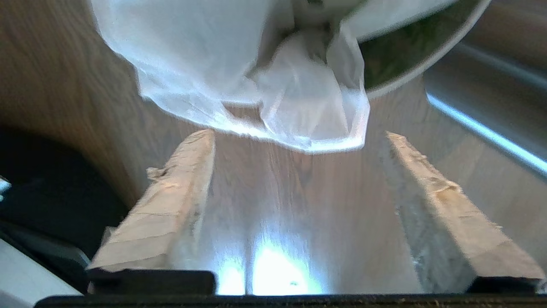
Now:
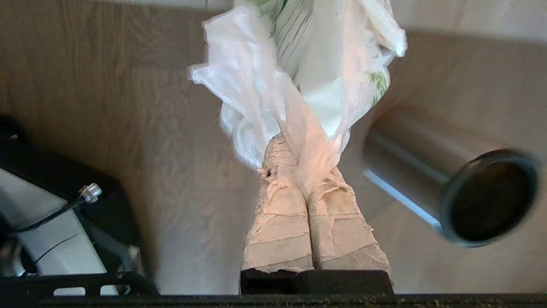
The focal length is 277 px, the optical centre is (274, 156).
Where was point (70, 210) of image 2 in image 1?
out of view
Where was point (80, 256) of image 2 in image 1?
[15, 270]
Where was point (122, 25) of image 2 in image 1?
out of view
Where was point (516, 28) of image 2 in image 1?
out of view
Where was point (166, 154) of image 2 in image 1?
[131, 101]
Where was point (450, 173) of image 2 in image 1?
out of view
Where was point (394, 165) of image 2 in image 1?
[494, 89]
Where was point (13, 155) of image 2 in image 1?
out of view
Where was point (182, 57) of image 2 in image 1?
out of view
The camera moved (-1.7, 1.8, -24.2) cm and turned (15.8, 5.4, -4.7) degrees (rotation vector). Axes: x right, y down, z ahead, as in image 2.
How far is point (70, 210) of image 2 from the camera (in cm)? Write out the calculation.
In image 1: out of view, so can't triangulate
Depth by eye ≈ 49.0 cm
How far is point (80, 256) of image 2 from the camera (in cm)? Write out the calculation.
In image 1: (15, 270)
Lens distortion: small
Corrected for the turn = (15, 270) rotated by (-15.8, -5.4, 4.7) degrees = (-108, 363)
Disparity in x = -108 − 80 = -188 px
Pixels from centre = -108 − 274 = -382 px
Depth = (focal length × move right − pixels from centre × move ahead) ÷ disparity = (277 × (-1.7) − (-382) × (-24.2)) ÷ (-188) = (-470.9 − 9244.4) ÷ (-188) = -9715.3 ÷ (-188) = 51.7 cm
